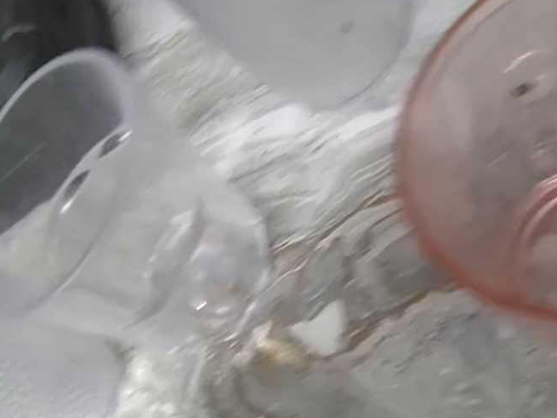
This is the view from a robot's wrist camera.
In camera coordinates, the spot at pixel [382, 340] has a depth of 0.196m.
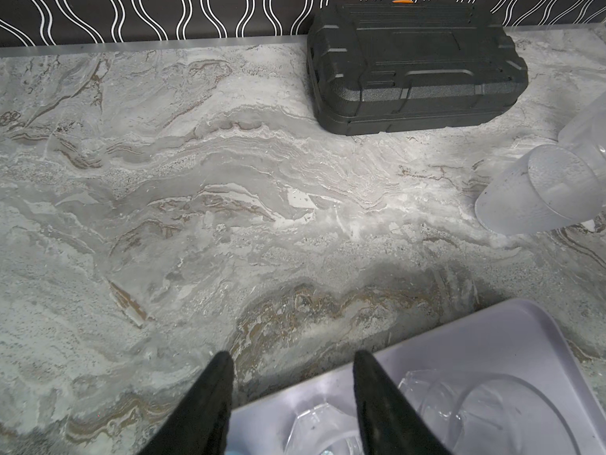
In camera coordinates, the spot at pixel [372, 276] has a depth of 0.275m.
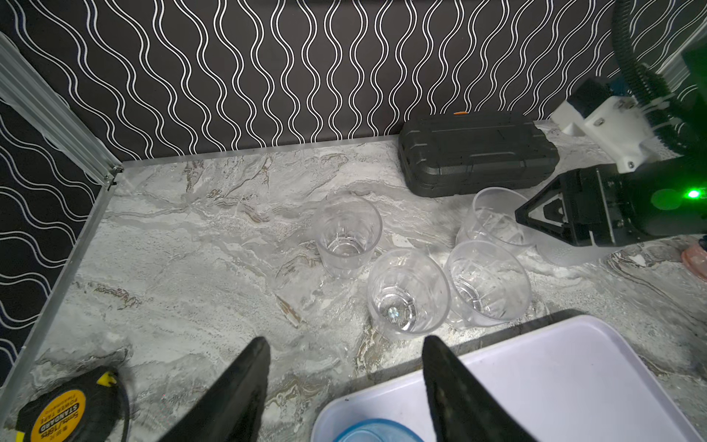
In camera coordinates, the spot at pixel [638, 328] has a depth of 0.316m.
